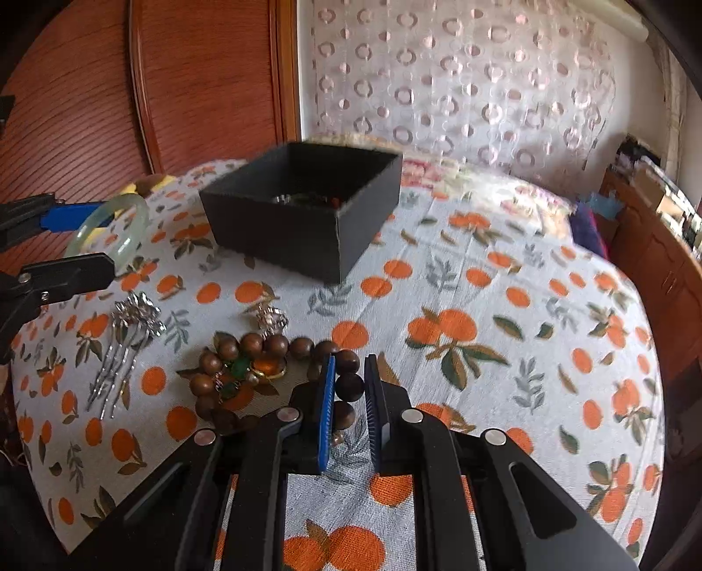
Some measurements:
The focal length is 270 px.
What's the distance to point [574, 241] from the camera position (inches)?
29.4 inches
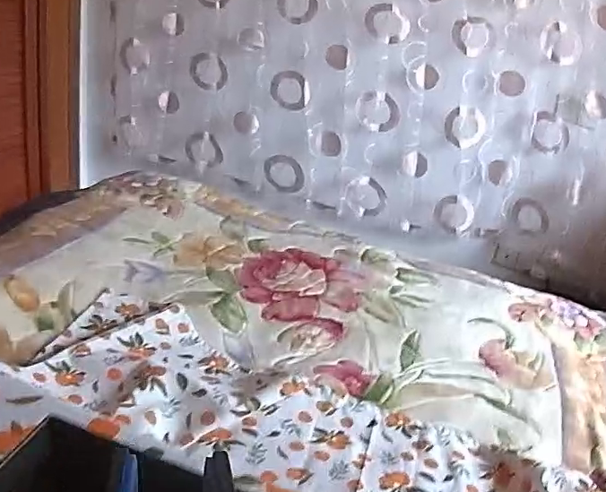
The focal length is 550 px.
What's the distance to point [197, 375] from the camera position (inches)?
31.1 inches
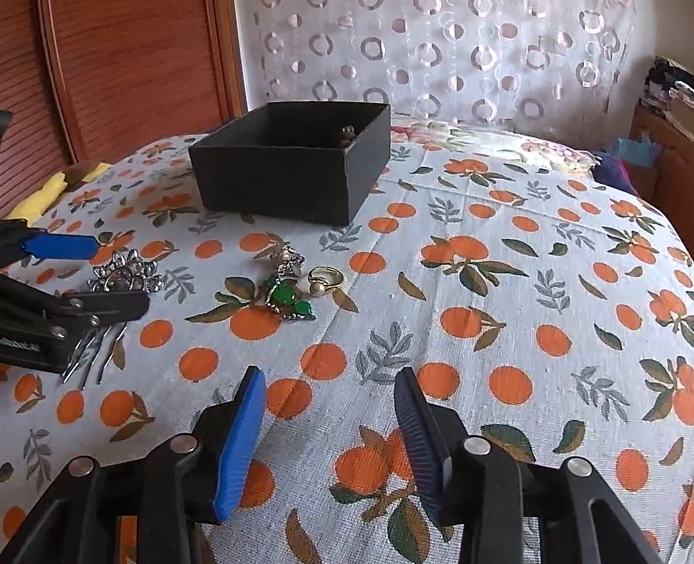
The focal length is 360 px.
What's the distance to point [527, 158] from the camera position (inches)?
40.5 inches
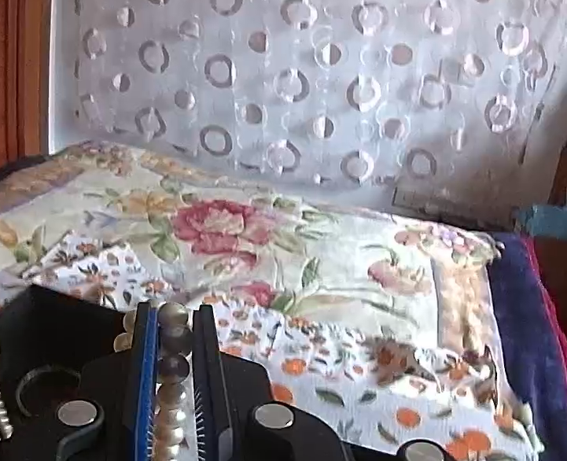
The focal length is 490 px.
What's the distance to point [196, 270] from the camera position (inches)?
40.9 inches
